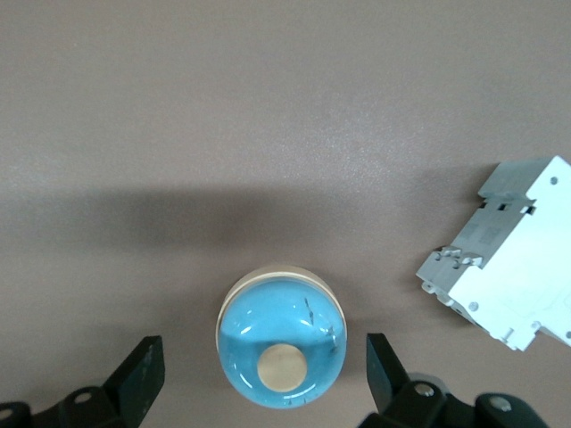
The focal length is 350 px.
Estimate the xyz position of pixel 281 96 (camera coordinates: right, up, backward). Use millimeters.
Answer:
(-3, 57, -164)

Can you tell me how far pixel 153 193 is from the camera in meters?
0.17

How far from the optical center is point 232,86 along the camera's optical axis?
16.3 centimetres

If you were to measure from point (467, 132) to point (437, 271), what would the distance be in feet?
0.23

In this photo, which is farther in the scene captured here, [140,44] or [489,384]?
[489,384]

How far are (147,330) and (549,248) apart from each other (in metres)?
0.18

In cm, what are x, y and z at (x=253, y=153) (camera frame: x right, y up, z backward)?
(-1.6, 3.0, -16.7)

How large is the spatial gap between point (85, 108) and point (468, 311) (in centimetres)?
19.4

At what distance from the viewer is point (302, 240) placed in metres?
0.17

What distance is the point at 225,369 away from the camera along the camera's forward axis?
0.15 metres

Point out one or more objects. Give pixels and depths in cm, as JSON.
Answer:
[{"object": "white plastic circuit breaker", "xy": [508, 268], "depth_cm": 14.0}]

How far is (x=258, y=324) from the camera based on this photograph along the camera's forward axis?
141 mm

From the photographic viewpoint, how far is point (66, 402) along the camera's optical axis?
0.10 m

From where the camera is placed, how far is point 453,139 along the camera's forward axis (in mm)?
169

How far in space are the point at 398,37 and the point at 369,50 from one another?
0.01 metres

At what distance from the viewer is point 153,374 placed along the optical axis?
139 millimetres
